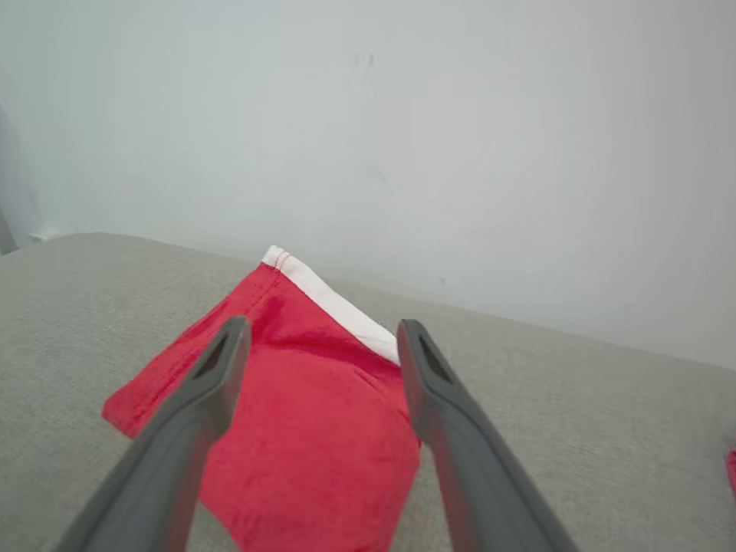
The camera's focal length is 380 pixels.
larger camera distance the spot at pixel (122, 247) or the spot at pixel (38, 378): The spot at pixel (122, 247)
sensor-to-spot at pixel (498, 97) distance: 0.460 m
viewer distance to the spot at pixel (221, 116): 0.579 m
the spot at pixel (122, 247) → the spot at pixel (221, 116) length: 0.258 m
